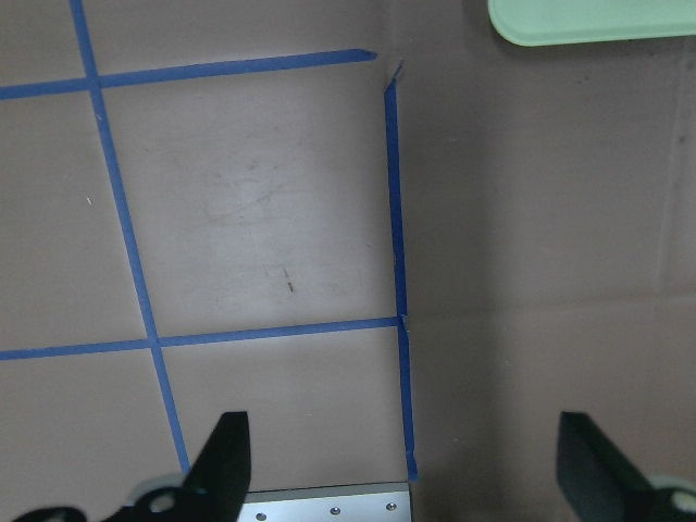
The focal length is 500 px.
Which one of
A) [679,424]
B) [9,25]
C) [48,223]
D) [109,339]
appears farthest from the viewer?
[679,424]

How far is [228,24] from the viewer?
1.313 ft

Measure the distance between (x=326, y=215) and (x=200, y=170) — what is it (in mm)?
116

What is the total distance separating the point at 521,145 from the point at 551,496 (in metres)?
0.382

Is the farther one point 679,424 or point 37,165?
point 679,424

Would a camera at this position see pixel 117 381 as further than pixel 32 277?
Yes

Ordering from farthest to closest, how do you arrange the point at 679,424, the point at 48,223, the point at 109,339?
the point at 679,424 → the point at 109,339 → the point at 48,223

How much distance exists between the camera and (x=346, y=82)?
414 mm

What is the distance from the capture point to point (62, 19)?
39.8 cm

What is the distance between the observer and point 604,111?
42.2cm

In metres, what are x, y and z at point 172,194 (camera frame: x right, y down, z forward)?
(-0.157, -0.061, 0.443)

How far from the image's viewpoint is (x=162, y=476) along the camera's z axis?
1.759ft

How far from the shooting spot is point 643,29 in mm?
400

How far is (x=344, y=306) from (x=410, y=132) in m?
0.170

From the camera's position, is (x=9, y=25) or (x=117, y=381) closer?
(x=9, y=25)

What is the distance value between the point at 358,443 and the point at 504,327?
7.57 inches

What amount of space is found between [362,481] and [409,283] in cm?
23.1

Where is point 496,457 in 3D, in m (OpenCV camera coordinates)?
(0.154, 0.205, 0.533)

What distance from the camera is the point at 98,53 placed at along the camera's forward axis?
0.407 metres

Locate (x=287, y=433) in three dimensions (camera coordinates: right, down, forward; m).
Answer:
(-0.065, 0.176, 0.522)

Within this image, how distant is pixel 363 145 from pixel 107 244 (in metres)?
0.248

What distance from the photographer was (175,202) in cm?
44.5

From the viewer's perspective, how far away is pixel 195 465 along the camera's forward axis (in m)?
0.118
